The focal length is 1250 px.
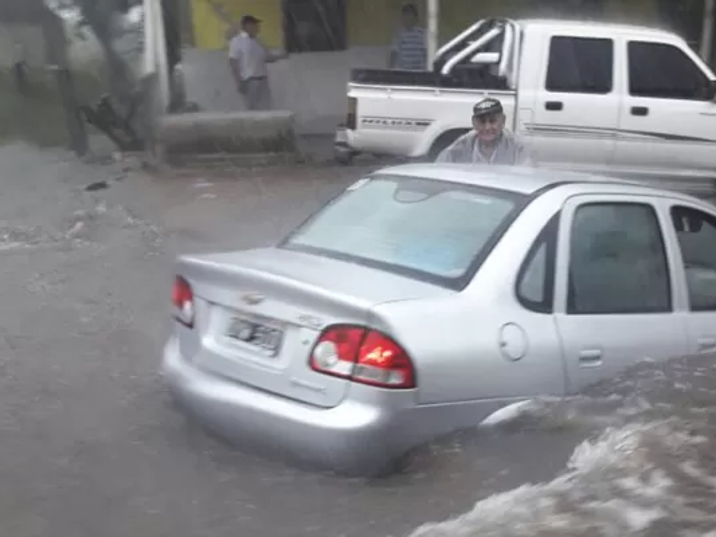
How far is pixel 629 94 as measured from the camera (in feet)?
42.2

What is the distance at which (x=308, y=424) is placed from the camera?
4.92 metres

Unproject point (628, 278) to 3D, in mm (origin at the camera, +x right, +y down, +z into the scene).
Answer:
(1244, 46, 5747)

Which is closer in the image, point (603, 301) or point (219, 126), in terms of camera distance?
point (603, 301)

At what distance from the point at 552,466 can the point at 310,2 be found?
583 inches

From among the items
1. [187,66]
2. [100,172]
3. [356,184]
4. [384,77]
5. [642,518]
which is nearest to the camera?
[642,518]

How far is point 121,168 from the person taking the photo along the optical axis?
1526cm

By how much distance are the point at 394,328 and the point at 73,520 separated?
1.55 m

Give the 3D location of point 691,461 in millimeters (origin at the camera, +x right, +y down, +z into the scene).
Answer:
(1294, 749, 4844)

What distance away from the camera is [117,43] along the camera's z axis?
18.1m

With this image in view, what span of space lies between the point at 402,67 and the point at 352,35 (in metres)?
2.45

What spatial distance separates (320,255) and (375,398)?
1.07 meters

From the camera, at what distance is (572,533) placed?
4.21 meters

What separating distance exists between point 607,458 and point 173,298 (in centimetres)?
213

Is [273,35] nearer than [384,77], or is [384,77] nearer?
[384,77]

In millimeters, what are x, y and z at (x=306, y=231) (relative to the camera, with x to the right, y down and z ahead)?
(-249, -180, 6092)

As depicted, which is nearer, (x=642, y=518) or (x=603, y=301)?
(x=642, y=518)

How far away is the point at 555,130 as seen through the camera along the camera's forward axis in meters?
12.9

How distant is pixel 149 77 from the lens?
55.2 ft

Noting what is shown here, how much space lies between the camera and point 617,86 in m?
12.9

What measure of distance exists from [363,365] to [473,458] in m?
0.63

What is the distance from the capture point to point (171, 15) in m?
18.0

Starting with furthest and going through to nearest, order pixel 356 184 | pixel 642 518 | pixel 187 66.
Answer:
pixel 187 66 > pixel 356 184 > pixel 642 518
